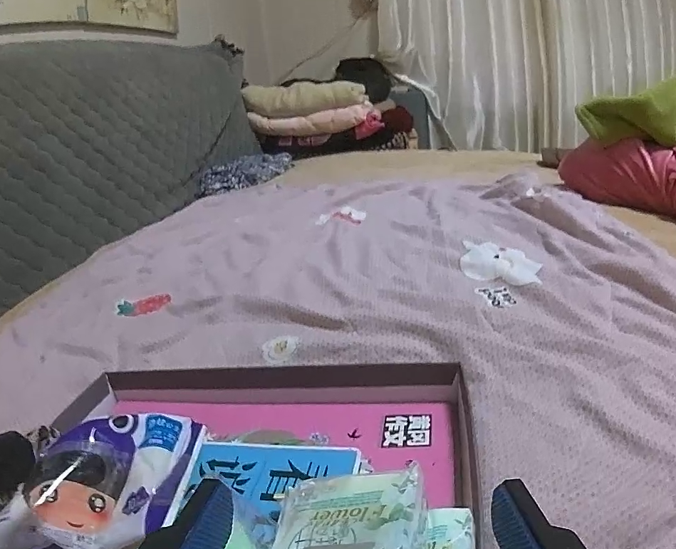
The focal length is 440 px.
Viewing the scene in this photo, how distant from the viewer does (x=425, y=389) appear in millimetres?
291

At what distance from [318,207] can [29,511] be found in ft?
2.29

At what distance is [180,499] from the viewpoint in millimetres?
151

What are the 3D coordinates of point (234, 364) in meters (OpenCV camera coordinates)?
(-0.091, 0.076, 0.371)

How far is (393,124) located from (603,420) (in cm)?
192.8

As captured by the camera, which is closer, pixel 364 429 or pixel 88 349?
pixel 364 429

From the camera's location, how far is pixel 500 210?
0.68 meters

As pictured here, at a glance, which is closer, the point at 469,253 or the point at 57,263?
the point at 469,253

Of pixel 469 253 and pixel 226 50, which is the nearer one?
pixel 469 253

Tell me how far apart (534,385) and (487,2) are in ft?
8.79

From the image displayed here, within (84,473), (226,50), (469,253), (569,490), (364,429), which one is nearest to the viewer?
(84,473)

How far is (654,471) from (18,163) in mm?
1035

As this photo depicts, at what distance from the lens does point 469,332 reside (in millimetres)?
346

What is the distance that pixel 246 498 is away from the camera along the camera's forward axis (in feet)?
0.74

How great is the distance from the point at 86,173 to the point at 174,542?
102.6 centimetres

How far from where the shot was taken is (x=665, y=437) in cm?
20.8

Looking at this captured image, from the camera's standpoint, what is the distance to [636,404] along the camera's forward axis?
24.0 cm

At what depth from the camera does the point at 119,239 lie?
0.97 m

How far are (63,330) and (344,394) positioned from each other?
402mm

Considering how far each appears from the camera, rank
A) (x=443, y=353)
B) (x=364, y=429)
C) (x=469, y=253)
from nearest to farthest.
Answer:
1. (x=364, y=429)
2. (x=443, y=353)
3. (x=469, y=253)

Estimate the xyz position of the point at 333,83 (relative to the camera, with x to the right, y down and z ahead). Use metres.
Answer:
(-0.028, -0.832, 1.779)

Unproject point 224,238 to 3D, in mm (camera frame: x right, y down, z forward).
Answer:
(-178, -60, 681)

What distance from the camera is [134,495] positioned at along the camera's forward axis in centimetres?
15.1
